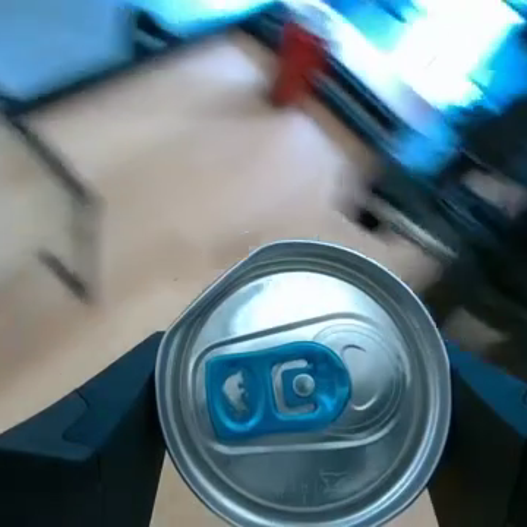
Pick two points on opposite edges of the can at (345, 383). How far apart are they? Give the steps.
Physical size ≈ 4.9 cm
Edge pixels: (157, 383), (448, 383)
Size in the image = 448 - 157 = 291 px
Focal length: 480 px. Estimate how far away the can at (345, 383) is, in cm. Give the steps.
Depth = focal length * physical size / size in the image = 480 * 4.9 / 291 = 8.1 cm
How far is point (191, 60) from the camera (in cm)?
64.5
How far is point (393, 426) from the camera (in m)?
0.081
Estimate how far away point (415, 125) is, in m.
0.707
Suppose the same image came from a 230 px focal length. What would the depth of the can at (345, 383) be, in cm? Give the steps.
Depth = focal length * physical size / size in the image = 230 * 4.9 / 291 = 3.9 cm
